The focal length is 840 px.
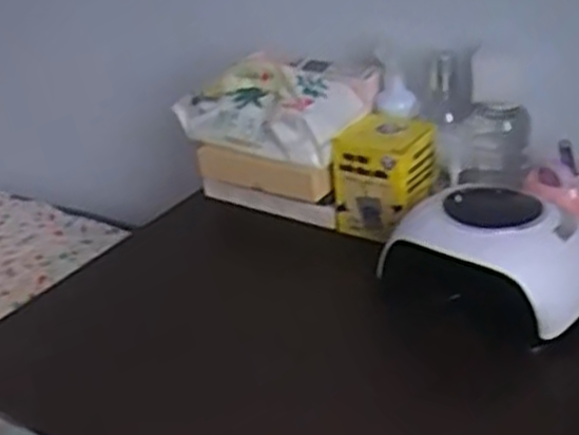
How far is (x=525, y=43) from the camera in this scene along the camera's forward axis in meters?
0.96

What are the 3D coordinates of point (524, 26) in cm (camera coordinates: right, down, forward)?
(26.4, -21.3, 94.7)

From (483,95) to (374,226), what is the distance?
20.0 centimetres

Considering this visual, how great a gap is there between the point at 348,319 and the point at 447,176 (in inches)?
8.50

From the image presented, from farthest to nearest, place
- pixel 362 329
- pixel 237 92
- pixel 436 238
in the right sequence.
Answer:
pixel 237 92, pixel 362 329, pixel 436 238

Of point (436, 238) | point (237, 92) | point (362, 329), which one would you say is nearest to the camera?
point (436, 238)

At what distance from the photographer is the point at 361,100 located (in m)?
1.06

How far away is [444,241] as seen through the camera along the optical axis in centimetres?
81.6

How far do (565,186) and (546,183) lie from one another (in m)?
0.02

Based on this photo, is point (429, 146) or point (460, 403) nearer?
point (460, 403)

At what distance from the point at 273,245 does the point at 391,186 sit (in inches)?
6.16

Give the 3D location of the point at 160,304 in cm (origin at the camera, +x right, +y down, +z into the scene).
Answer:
(-15.3, 10.3, 99.4)

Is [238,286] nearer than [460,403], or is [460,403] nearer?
[460,403]

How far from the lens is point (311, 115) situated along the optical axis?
995mm

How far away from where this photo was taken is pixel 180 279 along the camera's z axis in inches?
39.32

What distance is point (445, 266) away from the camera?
0.89 meters

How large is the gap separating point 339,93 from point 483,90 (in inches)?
6.86

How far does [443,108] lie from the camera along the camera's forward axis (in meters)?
1.04

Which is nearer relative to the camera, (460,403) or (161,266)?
(460,403)

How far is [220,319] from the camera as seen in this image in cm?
99.4

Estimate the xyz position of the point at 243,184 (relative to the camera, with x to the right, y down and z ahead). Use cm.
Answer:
(-6.0, -4.3, 109.3)

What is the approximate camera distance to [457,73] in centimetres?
101.2

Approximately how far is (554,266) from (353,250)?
0.796 ft
